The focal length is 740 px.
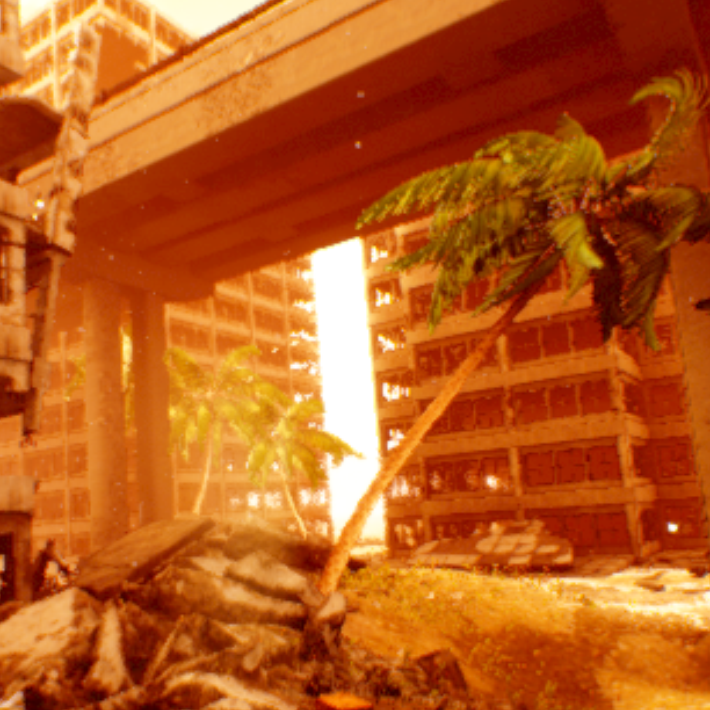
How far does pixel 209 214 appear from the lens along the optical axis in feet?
103

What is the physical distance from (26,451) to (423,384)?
30423 millimetres

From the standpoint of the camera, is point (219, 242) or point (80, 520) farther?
point (80, 520)

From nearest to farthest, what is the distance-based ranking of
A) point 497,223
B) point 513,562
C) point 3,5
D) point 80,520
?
point 497,223 → point 3,5 → point 513,562 → point 80,520

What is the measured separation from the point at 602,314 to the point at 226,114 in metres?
14.9

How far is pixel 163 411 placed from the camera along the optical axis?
115 ft

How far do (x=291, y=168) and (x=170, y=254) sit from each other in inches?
387

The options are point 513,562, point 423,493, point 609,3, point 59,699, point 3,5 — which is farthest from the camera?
point 423,493

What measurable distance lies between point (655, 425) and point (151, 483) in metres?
24.8

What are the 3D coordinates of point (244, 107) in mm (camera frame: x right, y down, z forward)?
(-3687, -7901, 24678)

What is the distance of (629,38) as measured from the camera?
20741 mm

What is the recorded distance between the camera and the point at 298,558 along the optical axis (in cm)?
1845

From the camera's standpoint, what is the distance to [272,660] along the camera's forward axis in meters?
9.09

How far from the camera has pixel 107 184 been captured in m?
27.9

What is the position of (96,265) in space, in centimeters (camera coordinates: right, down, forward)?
(-1173, -391, 3299)

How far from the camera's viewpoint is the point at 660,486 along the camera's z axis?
3745 centimetres

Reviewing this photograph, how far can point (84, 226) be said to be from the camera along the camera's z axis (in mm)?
31246

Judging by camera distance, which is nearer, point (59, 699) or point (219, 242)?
point (59, 699)

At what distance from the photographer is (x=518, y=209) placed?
14.3 meters

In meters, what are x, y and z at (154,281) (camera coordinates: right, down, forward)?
(-9.92, -3.45, 36.02)

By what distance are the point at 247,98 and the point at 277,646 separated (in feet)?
64.2

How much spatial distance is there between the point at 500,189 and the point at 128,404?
29908mm

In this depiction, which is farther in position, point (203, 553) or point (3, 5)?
point (203, 553)
